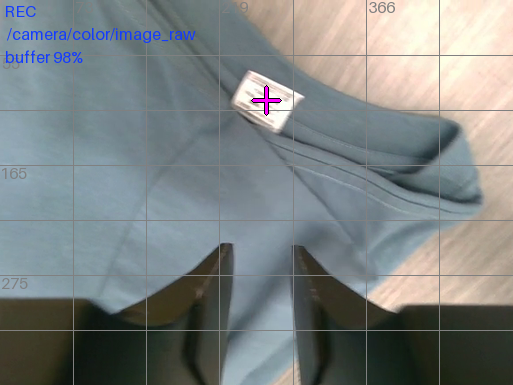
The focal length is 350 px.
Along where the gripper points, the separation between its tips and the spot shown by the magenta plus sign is 6.5 centimetres.
